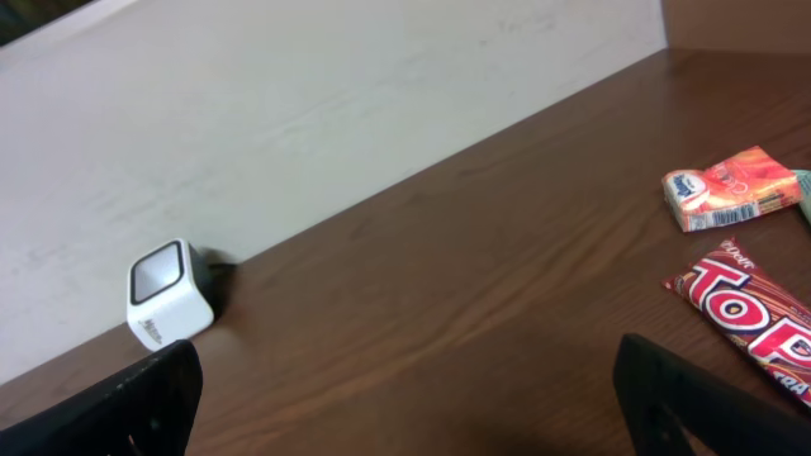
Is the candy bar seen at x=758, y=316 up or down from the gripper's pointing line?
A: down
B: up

A

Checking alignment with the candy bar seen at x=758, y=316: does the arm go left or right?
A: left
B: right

B

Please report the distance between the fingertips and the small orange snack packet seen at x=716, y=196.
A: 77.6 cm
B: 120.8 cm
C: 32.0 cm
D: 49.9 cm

C

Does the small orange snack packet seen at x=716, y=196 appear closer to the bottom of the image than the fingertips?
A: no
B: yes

A

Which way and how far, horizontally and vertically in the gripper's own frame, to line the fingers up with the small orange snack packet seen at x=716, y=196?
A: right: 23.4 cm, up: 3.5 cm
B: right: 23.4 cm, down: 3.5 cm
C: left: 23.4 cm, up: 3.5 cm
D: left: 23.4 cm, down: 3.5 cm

B

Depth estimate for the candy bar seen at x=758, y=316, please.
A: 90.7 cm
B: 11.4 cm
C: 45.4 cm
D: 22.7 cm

D

